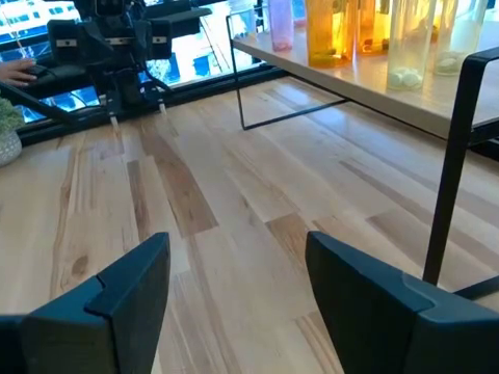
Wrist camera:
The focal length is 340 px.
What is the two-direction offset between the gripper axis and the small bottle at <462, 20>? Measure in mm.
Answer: right 171 and up 85
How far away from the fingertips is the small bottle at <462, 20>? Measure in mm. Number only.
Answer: 258
